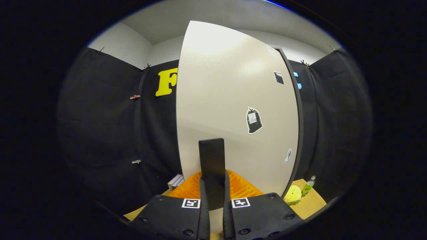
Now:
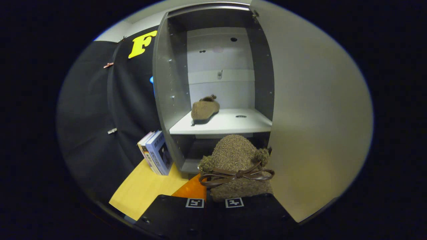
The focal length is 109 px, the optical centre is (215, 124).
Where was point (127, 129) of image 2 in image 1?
[150, 163]
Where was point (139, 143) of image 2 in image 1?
[169, 183]
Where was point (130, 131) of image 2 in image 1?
[154, 165]
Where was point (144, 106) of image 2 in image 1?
[170, 147]
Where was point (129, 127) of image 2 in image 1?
[153, 161]
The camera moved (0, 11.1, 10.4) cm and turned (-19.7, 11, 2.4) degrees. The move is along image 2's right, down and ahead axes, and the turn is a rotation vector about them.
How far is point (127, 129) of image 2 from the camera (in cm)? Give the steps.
Same point in image 1: (150, 163)
Lens distortion: too large to triangulate
Depth by eye ≈ 71.6 cm
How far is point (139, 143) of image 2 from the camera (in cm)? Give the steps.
Same point in image 1: (169, 183)
Lens distortion: too large to triangulate
Depth by eye ≈ 41.6 cm
